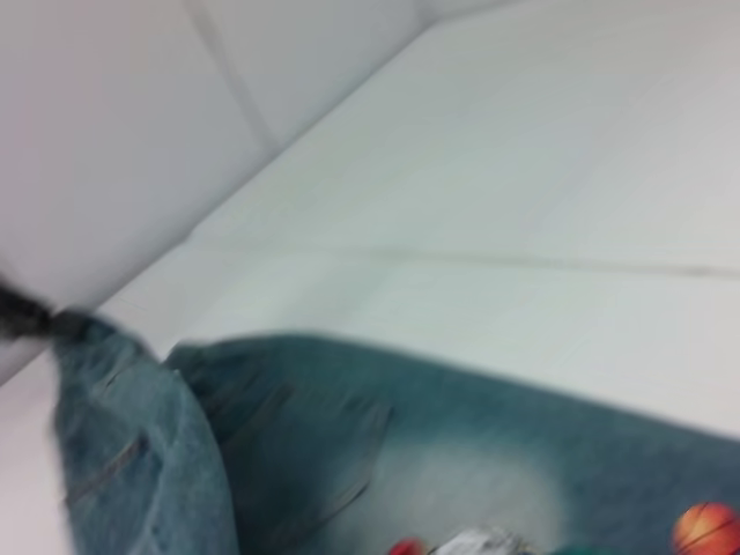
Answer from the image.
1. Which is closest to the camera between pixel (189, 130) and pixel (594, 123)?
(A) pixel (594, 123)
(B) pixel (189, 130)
(A)
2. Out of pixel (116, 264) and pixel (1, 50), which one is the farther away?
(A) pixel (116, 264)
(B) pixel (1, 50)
(A)
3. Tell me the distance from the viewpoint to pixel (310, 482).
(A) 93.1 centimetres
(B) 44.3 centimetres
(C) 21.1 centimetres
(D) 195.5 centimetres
(B)
